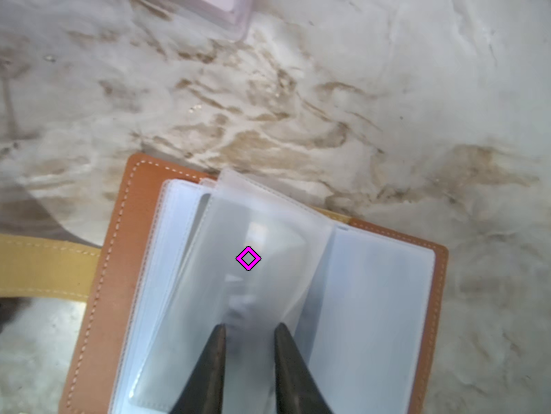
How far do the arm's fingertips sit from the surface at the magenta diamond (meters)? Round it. 0.03
